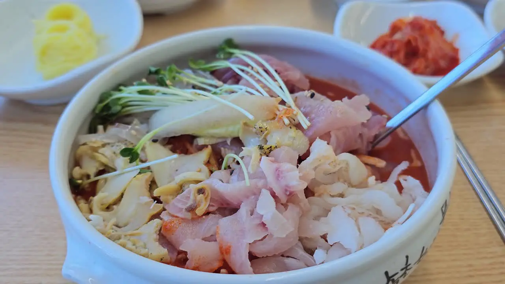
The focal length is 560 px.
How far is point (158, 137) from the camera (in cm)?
30.7
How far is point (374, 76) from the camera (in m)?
0.331
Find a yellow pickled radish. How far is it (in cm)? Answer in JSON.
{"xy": [64, 40], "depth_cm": 40.8}
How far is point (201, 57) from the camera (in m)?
0.362
